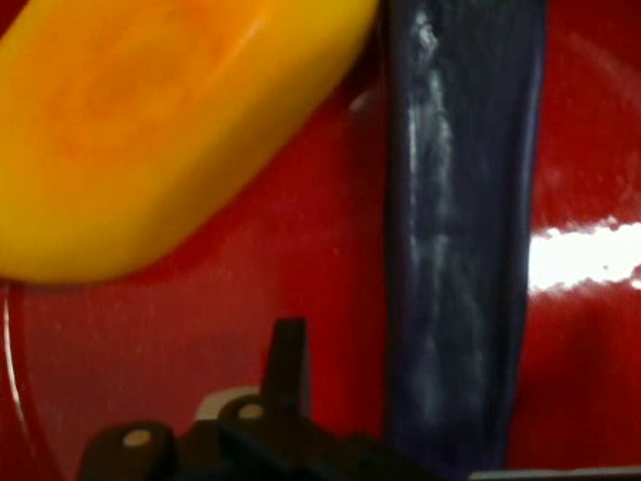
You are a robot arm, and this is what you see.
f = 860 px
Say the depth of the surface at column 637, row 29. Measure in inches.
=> 8.5in.
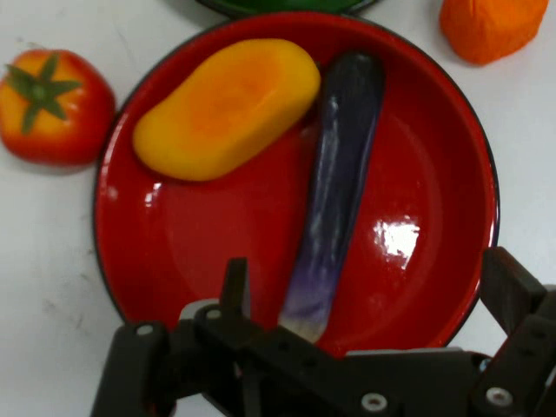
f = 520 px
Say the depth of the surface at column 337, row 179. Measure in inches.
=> 12.2in.
